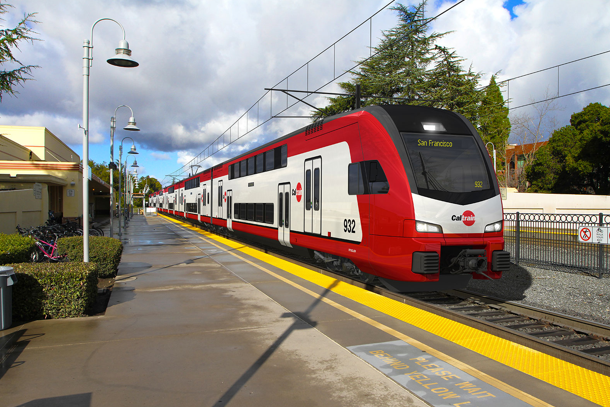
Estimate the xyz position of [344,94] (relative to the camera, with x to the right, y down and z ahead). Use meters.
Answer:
(1.41, -3.89, 15.57)

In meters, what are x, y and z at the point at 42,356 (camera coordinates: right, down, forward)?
(-3.12, 1.82, 5.19)

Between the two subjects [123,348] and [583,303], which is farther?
[583,303]

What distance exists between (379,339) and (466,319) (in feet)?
5.86

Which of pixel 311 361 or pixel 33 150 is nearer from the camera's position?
pixel 311 361

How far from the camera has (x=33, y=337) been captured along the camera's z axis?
19.4 ft

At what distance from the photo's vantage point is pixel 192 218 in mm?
33115

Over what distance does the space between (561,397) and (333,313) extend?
11.9 feet

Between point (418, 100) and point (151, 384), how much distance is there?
899 inches

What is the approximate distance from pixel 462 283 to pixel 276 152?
7.66 meters

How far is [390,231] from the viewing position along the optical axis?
7667 mm

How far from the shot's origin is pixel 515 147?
2704 inches

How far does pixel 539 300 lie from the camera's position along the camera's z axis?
916cm

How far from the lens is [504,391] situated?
14.1 feet

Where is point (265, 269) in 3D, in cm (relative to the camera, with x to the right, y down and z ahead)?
(-108, 182, 1206)

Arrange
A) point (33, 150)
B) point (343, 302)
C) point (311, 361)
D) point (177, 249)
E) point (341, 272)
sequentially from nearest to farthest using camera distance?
point (311, 361)
point (343, 302)
point (341, 272)
point (177, 249)
point (33, 150)

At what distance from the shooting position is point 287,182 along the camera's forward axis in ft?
41.6

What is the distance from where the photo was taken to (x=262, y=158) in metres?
15.4

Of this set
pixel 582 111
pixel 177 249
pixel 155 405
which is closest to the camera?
pixel 155 405

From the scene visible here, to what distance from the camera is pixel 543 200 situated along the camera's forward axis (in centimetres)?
3545

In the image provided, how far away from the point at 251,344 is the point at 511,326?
413 centimetres

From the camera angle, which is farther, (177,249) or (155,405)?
(177,249)

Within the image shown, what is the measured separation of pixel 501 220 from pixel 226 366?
18.5 feet
